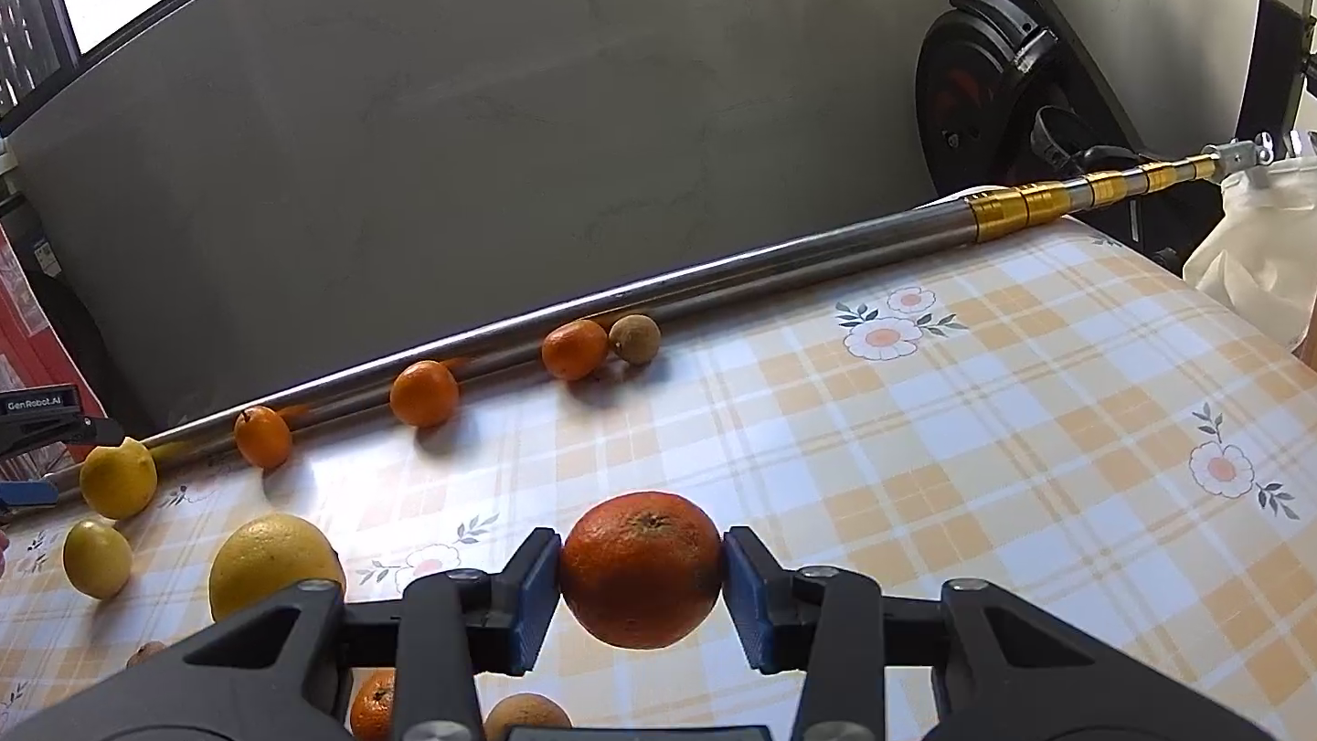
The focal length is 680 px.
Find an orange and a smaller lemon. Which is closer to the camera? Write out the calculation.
Orange: pixel (640, 569), depth: about 11.3 cm
Smaller lemon: pixel (96, 555), depth: about 28.4 cm
Depths: 11.3 < 28.4
Answer: orange
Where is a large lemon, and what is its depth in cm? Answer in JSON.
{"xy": [274, 563], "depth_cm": 22.3}
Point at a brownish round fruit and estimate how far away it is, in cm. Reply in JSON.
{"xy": [635, 339], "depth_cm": 34.6}
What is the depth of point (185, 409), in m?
1.428
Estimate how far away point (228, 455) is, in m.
0.401
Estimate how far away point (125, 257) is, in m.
1.228
